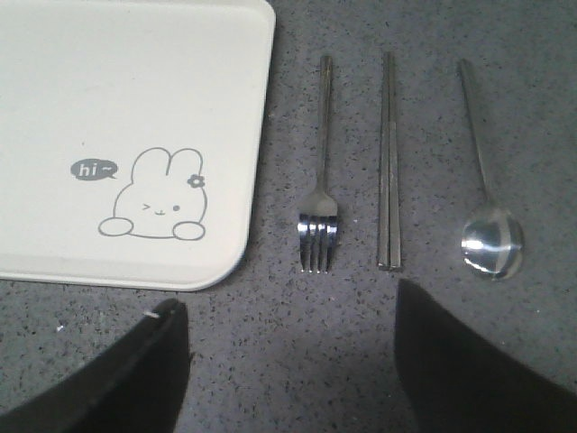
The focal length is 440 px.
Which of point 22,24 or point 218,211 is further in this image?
point 22,24

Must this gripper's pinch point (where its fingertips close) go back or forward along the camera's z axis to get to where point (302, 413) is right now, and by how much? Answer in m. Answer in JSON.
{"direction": "forward", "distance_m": 0.114}

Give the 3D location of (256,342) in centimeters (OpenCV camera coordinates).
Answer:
(-1.6, 7.6, 24.9)

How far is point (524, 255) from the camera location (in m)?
0.27

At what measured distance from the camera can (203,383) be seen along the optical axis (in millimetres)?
239

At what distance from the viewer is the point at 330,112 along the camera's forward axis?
1.083ft

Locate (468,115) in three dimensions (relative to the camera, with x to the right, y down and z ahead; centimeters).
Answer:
(13.3, -6.5, 32.4)

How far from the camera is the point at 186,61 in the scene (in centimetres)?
35.6

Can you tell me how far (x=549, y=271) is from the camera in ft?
0.87

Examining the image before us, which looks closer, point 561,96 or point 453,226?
point 453,226

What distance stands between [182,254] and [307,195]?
88 millimetres

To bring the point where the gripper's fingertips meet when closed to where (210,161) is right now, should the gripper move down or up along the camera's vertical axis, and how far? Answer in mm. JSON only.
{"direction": "up", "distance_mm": 62}

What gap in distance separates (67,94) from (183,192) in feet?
0.43

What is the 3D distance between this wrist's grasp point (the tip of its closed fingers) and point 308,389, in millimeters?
136

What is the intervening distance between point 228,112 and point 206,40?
81 millimetres

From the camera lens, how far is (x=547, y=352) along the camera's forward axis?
0.24 metres

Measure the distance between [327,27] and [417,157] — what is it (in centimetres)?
14.7

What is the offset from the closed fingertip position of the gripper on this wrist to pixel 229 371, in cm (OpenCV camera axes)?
(-3.3, 5.7, 12.5)

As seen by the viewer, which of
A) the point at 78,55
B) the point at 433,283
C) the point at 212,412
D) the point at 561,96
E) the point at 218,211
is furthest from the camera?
the point at 78,55

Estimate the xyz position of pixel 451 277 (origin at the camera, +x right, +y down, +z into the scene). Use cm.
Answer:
(9.8, 4.2, 26.5)

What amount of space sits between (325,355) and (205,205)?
0.12m

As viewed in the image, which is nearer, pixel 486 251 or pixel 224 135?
pixel 486 251

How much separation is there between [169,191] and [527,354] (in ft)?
0.77

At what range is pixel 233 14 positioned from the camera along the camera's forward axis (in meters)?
0.38

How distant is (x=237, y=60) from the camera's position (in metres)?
0.35

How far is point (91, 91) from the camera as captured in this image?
1.120 ft

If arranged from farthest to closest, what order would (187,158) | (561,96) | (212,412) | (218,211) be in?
(561,96) > (187,158) > (218,211) > (212,412)
